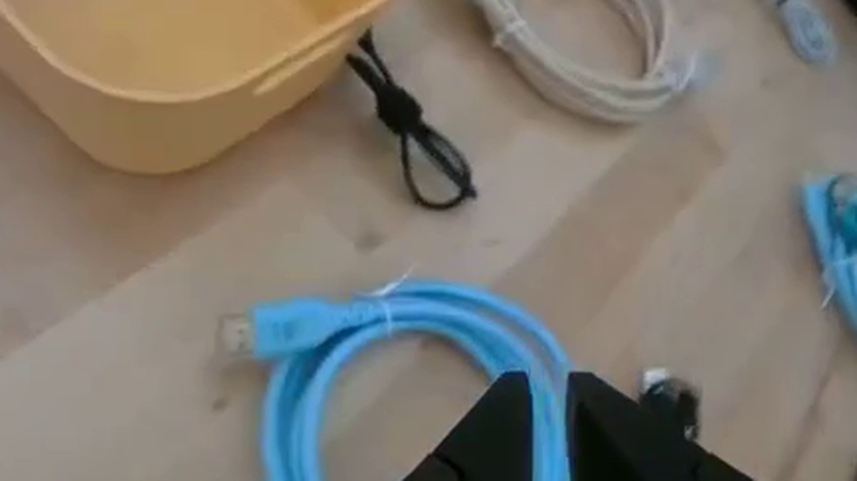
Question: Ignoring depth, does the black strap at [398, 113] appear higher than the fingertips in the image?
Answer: yes

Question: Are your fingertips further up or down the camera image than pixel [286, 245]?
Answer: down

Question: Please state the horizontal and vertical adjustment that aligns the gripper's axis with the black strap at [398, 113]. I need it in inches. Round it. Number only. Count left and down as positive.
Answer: (2, -1)

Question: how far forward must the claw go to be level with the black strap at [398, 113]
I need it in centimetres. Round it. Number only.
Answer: 20

